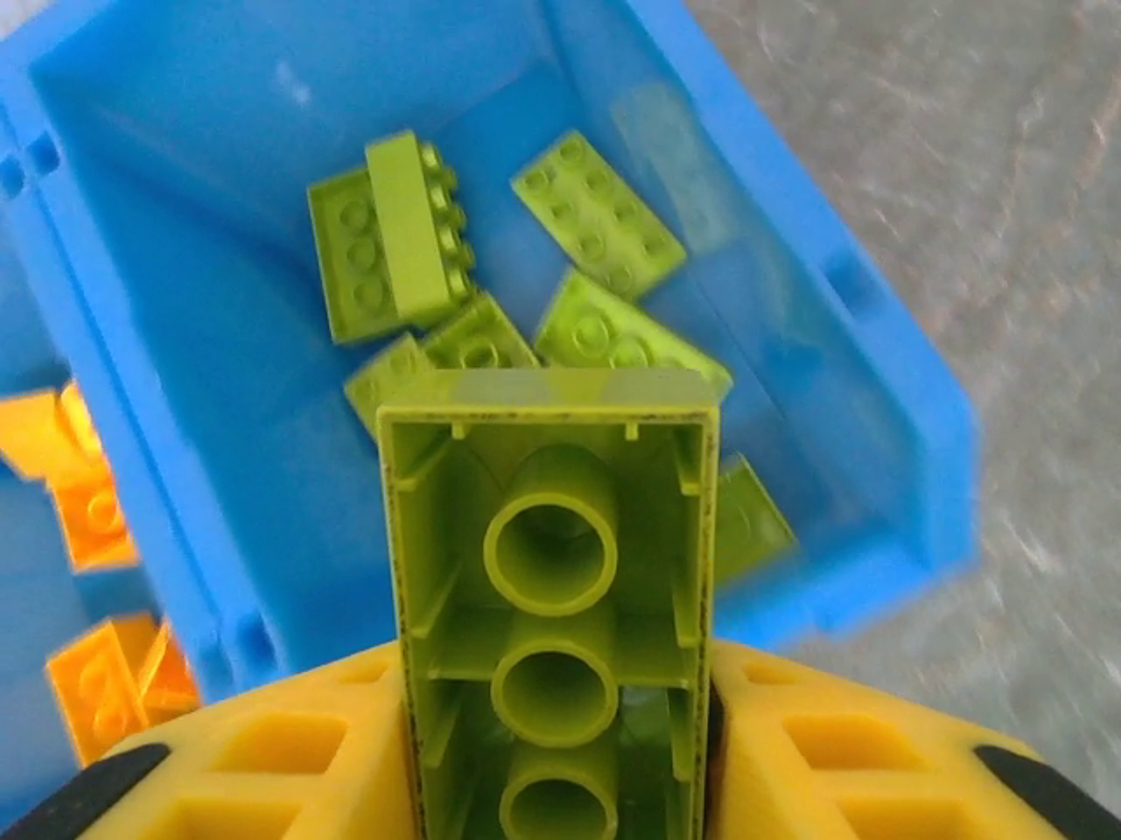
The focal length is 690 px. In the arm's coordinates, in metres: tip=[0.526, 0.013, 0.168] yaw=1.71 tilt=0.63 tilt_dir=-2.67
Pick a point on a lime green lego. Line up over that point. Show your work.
Lime green lego: at (552, 597)
Spot straight below the gripper: (570, 671)
Offset right in the picture: about 0.003 m
Offset up in the picture: about 0.013 m
Picture right, in the arm's axes = (cos(yaw), sin(yaw)) = (cos(1.71), sin(1.71)) = (-0.139, 0.990)
Picture up, in the arm's axes = (-sin(yaw), cos(yaw)) = (-0.990, -0.139)
Move = offset right * picture right + offset up * picture up = 0.003 * (-0.139, 0.990) + 0.013 * (-0.990, -0.139) = (-0.013, 0.001) m
Target = tip + move = (0.526, 0.013) + (-0.013, 0.001) = (0.513, 0.014) m
Distance to move = sqrt((-0.013)^2 + 0.001^2) = 0.013 m
Already lined up (within 0.02 m)? 0.013 < 0.02, so yes
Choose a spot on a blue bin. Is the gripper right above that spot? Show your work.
Blue bin: at (885, 412)
Spot straight below the gripper: (570, 671)
Offset right in the picture: about 0.052 m
Offset up in the picture: about 0.041 m
Picture right, in the arm's axes = (cos(yaw), sin(yaw)) = (cos(1.71), sin(1.71)) = (-0.139, 0.990)
Picture up, in the arm's axes = (-sin(yaw), cos(yaw)) = (-0.990, -0.139)
Move = offset right * picture right + offset up * picture up = 0.052 * (-0.139, 0.990) + 0.041 * (-0.990, -0.139) = (-0.048, 0.046) m
Target = tip + move = (0.526, 0.013) + (-0.048, 0.046) = (0.478, 0.059) m
Distance to move = sqrt((-0.048)^2 + 0.046^2) = 0.066 m
Lined up (within 0.02 m)? 0.066 >= 0.02, so no
